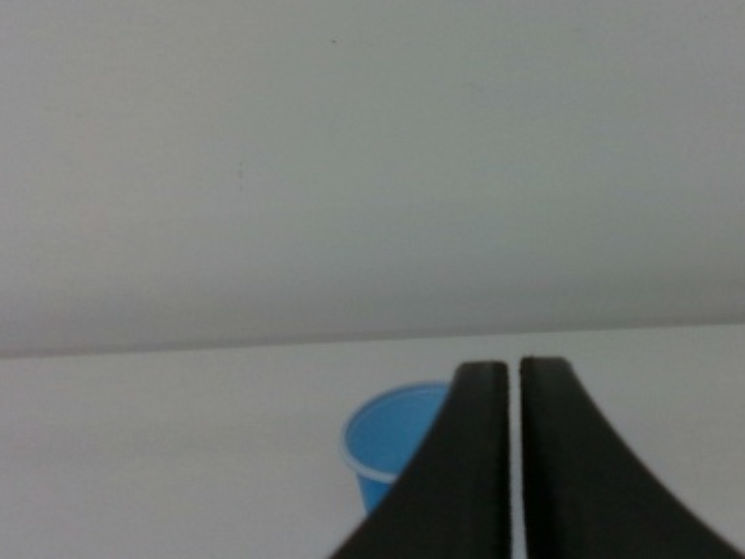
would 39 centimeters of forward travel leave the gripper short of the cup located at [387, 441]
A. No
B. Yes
A.
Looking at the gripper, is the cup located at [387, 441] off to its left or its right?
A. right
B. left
B.
